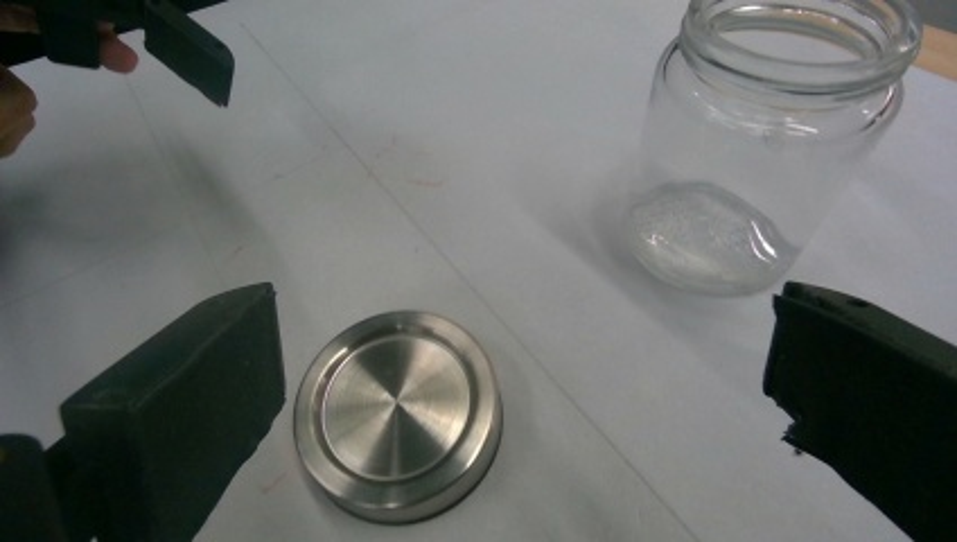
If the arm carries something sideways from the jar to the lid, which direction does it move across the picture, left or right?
Left.
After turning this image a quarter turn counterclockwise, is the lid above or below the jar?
Below.
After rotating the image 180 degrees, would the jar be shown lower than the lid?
Yes.
